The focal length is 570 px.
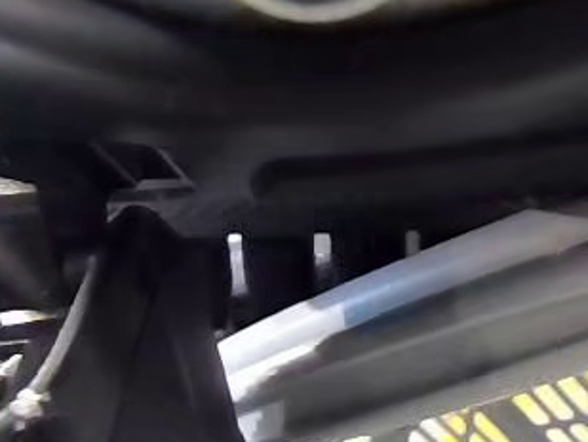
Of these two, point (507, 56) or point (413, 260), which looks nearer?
point (507, 56)

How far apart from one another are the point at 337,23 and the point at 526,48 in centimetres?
1.7

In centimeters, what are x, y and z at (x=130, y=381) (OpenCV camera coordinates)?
(-1.7, 1.7, 5.9)

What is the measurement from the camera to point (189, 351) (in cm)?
6.8

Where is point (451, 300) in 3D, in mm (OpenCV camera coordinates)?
(21, 11, 77)

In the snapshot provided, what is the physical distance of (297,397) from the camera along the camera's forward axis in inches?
3.13

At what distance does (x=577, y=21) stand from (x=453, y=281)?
3.4cm

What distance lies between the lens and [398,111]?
5.9 centimetres

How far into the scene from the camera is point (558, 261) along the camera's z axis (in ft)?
0.244

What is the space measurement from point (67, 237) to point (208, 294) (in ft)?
0.082

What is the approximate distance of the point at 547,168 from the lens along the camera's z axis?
0.069 metres

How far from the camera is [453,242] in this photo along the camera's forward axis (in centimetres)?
7.9

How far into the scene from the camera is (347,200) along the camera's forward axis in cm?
7.1

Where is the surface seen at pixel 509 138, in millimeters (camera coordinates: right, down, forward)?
(23, -9, 64)

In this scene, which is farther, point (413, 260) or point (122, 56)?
point (413, 260)

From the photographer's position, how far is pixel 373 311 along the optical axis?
7.9 centimetres

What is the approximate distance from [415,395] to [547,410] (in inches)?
9.79

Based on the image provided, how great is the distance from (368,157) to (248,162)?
0.013m

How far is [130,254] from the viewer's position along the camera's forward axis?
6.4 cm

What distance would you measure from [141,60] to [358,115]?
0.84 inches
